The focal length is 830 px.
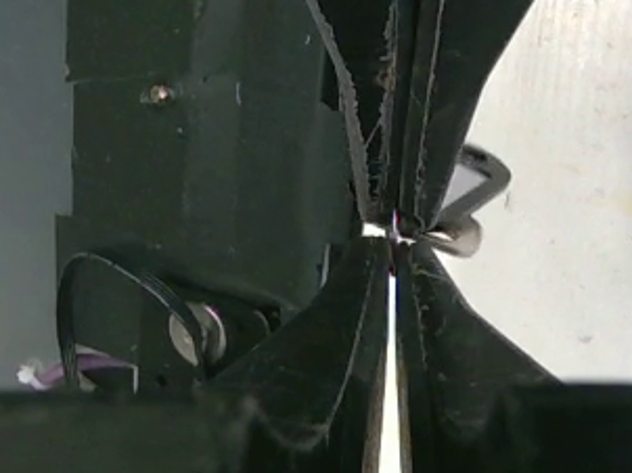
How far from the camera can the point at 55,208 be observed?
0.411 meters

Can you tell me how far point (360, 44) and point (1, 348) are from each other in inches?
15.92

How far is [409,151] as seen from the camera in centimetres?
11.8

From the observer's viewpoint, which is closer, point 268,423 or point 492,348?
point 268,423

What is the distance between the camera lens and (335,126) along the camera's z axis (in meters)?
0.326

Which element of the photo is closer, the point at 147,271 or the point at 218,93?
the point at 218,93

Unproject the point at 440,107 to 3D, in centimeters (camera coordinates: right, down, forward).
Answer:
(1.7, -1.7, 10.8)

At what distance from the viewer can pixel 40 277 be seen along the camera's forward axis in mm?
428

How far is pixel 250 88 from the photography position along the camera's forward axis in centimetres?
34.0

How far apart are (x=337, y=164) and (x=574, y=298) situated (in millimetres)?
105

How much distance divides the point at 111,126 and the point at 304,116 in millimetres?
99

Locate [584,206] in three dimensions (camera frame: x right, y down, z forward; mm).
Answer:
(95, -11, 283)

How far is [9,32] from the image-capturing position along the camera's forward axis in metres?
0.397

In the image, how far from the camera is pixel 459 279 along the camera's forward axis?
31.4 cm

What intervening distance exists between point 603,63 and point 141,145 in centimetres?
20.5

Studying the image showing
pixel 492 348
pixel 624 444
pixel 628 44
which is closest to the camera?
pixel 624 444

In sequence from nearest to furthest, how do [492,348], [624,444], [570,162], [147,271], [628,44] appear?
[624,444]
[492,348]
[628,44]
[570,162]
[147,271]

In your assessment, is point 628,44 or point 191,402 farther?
point 628,44

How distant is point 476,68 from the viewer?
101mm

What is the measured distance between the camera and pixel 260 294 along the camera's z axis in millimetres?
364

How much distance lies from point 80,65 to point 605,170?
23.7 centimetres

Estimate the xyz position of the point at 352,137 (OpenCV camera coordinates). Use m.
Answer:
(0.005, -0.014, 0.119)

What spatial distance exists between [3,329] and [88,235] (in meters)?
0.087
